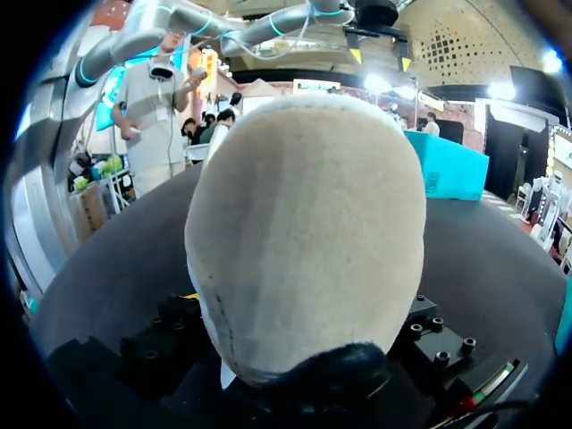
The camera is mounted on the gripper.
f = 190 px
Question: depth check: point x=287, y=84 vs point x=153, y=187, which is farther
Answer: point x=287, y=84

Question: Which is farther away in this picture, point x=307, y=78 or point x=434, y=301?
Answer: point x=307, y=78

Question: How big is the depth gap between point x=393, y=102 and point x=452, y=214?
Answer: 3.585 metres

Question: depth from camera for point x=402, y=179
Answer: 0.045 metres

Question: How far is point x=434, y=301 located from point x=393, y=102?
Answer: 5.512 metres

